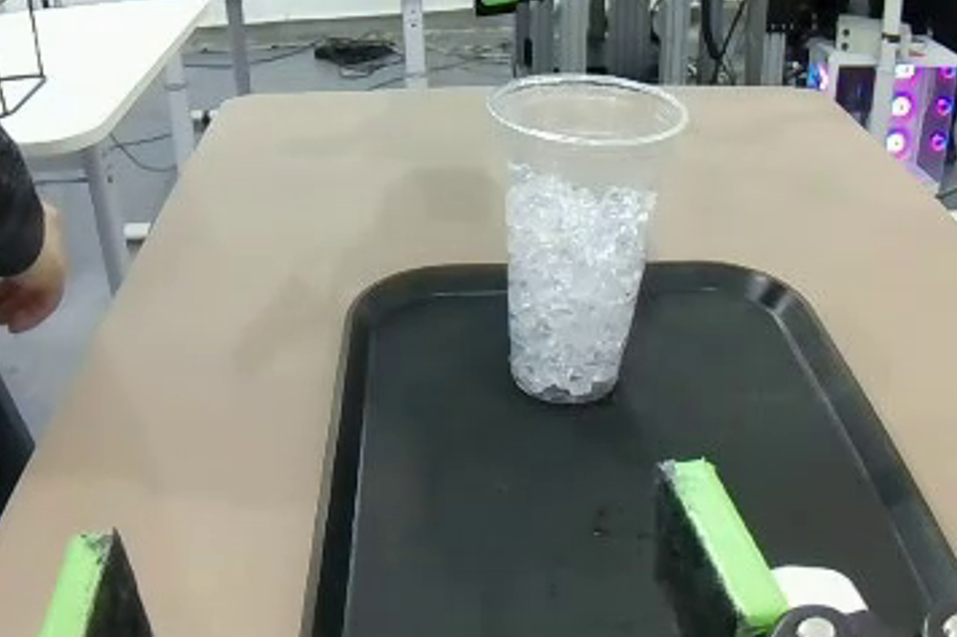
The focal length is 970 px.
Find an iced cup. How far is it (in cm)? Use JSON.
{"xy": [579, 237], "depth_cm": 42.3}
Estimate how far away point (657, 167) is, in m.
0.41
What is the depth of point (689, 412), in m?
0.46
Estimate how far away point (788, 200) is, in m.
0.67
